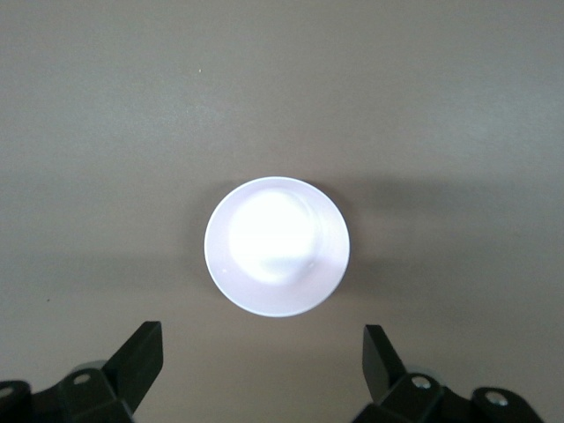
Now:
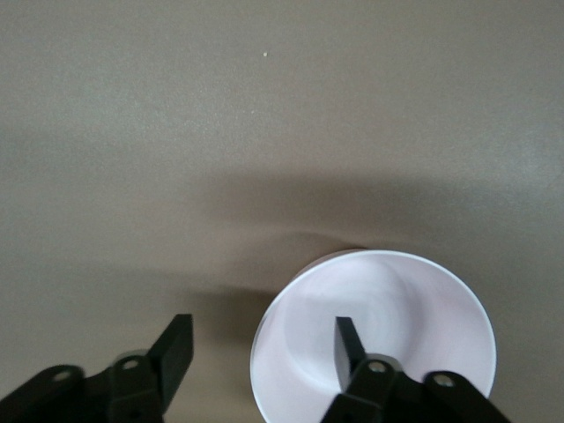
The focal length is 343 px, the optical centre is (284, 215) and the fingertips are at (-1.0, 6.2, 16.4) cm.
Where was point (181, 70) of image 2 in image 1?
[150, 85]
